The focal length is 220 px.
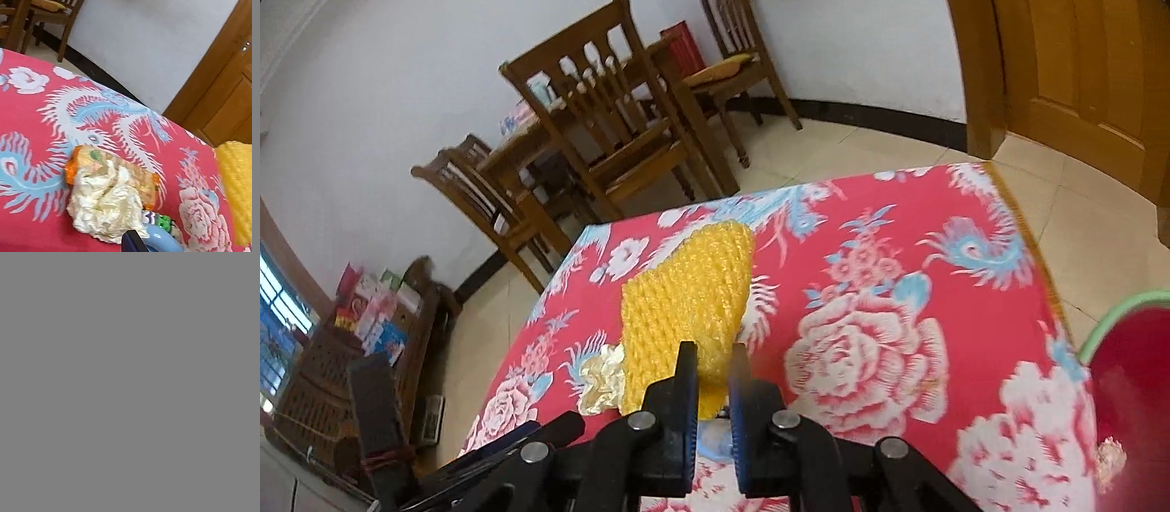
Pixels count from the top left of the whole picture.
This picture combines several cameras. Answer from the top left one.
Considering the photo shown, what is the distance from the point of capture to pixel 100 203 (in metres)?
0.14

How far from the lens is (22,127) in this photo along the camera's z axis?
206mm

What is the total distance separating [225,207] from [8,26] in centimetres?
105.2

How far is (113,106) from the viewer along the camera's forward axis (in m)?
0.34

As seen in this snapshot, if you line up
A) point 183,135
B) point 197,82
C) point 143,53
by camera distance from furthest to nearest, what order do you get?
point 143,53 > point 197,82 > point 183,135

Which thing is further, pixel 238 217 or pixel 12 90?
pixel 12 90

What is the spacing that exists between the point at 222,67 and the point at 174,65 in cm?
36.3

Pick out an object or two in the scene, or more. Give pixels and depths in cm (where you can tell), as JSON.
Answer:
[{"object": "crumpled white tissue", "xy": [105, 206], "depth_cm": 14.4}, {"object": "small striped wrapper", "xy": [159, 219], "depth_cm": 18.8}, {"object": "orange snack wrapper", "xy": [133, 176]}]

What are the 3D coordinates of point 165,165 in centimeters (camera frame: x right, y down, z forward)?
(5.6, 5.2, 29.6)

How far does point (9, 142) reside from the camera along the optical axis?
0.18m

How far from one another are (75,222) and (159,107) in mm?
1433

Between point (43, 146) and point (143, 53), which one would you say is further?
point (143, 53)

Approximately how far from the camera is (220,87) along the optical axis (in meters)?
1.49

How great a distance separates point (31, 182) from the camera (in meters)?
0.16

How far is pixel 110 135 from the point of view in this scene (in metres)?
0.28

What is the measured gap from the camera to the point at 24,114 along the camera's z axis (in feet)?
0.73

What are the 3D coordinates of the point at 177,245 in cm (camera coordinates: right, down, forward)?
(5.1, 9.8, 16.7)

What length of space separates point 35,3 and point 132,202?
1.63 meters
